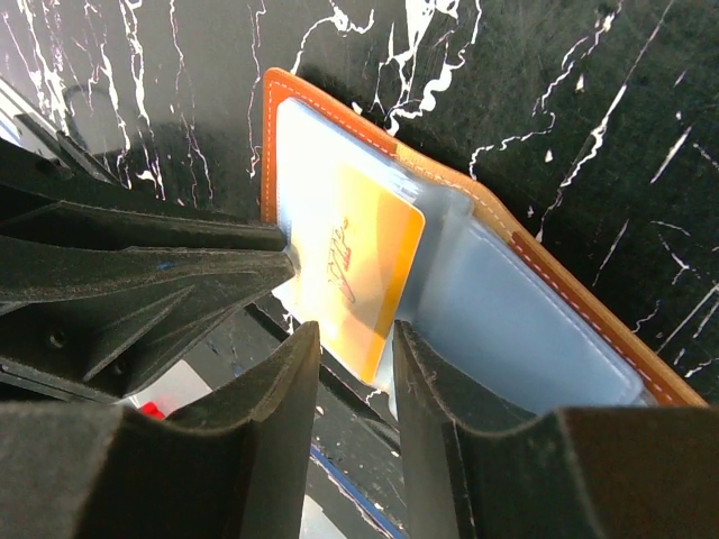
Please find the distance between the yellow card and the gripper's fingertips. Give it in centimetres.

The Euclidean distance from the gripper fingertips to the yellow card is 3.1 centimetres.

